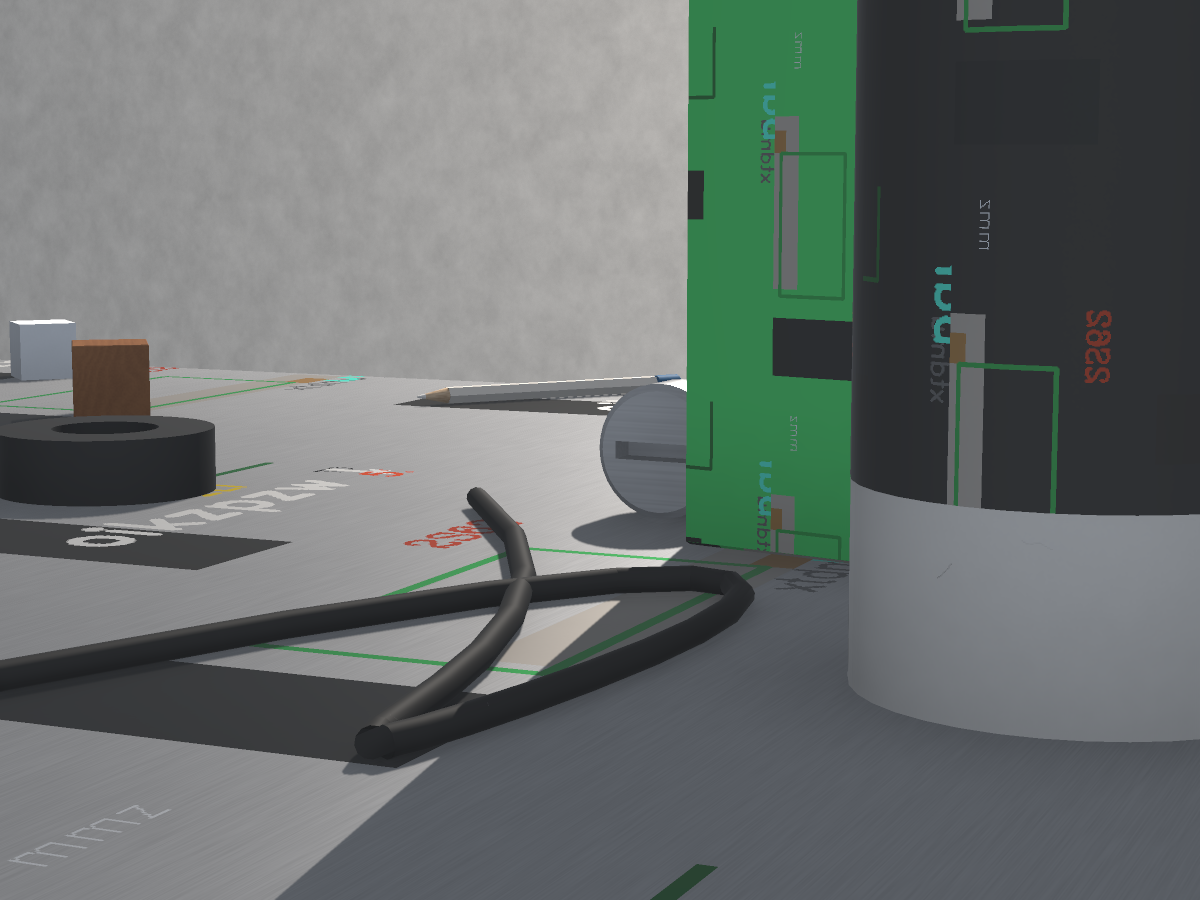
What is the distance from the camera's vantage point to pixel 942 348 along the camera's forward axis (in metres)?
0.408

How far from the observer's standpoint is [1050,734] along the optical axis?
15.97 inches

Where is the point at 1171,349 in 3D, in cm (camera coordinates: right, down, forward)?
(9.8, -1.7, 39.5)

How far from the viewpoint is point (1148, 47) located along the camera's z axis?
38.8 cm

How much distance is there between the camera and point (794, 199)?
1.889ft

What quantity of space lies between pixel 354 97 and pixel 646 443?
344.8cm

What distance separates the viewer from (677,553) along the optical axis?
0.592 m

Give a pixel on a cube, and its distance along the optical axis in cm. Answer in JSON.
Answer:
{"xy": [111, 377], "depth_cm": 88.0}

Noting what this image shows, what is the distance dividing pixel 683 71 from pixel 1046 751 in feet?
10.773

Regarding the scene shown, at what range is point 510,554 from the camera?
22.19 inches

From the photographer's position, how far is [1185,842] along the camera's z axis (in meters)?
0.345

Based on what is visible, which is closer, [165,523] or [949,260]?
[949,260]

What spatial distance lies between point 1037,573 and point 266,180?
3851 millimetres

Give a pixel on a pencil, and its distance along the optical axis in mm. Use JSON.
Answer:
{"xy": [542, 389], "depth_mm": 955}

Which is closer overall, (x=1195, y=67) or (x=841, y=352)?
(x=1195, y=67)

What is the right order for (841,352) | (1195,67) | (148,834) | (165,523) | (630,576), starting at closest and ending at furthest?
(148,834) < (1195,67) < (630,576) < (841,352) < (165,523)

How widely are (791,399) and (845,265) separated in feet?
0.122

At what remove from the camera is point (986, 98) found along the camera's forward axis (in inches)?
15.66

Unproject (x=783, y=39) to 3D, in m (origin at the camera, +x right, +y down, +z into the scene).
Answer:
(0.045, -0.102, 0.573)
